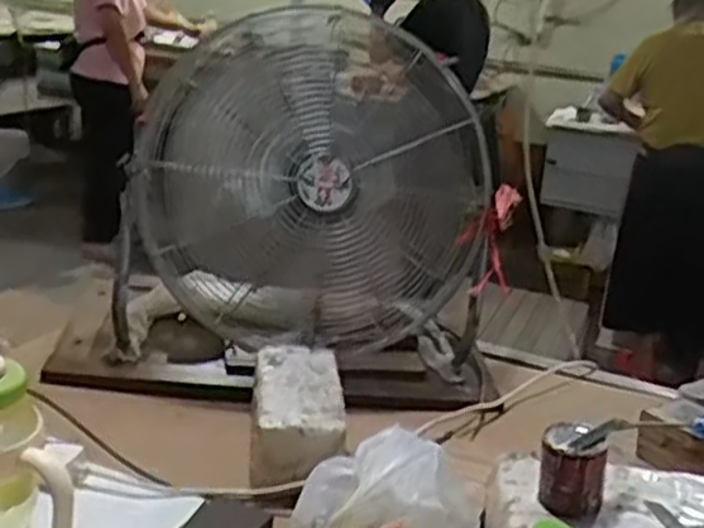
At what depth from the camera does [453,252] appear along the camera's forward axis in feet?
4.341

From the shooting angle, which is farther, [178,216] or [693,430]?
[178,216]

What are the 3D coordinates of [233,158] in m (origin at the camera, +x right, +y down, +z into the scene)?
(-0.160, -0.143, 1.227)

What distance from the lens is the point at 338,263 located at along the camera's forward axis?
1.264 m

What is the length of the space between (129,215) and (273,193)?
211 millimetres

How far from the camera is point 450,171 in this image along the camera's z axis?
1.243m

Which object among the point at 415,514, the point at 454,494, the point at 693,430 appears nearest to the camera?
the point at 415,514

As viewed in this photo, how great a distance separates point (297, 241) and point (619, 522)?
2.004 ft

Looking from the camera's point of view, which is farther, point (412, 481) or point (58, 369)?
point (58, 369)

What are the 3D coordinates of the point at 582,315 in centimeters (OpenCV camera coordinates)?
(70.3, 15.6, 269.8)

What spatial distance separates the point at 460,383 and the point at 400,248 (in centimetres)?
22.2

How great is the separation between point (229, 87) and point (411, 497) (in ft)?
2.012

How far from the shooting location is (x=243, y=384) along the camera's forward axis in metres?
1.214

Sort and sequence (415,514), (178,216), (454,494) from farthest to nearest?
1. (178,216)
2. (454,494)
3. (415,514)

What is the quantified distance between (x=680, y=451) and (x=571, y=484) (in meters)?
0.322

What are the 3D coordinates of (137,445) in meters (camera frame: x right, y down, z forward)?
(-0.284, 0.241, 1.199)

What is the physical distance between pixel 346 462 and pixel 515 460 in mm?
185

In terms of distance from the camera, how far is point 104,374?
1.269 meters

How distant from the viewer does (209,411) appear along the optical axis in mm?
1202

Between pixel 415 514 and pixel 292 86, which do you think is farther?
pixel 292 86

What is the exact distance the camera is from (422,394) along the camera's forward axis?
1271mm

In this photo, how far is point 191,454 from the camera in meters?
1.201

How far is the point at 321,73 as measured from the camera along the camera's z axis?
1.320 meters
